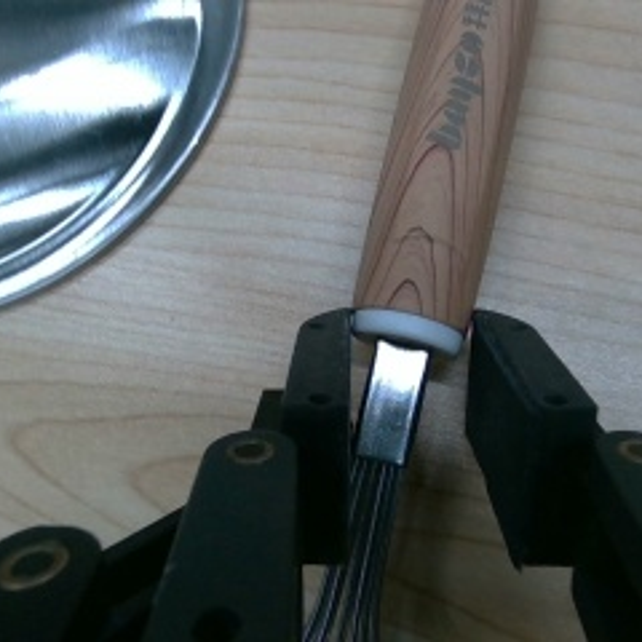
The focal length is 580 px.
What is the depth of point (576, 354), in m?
0.113
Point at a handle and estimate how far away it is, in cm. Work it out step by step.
Pixel: (461, 97)
Edges: (385, 153), (500, 178)
Size in the image = √((500 - 385)² + (178 - 153)²) = 118 px
True size ≈ 1.9 cm
Distance = focal length × true size / size in the image = 580 × 1.9 / 118 = 9.3 cm
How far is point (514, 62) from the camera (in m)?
0.094
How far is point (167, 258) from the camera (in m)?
0.125
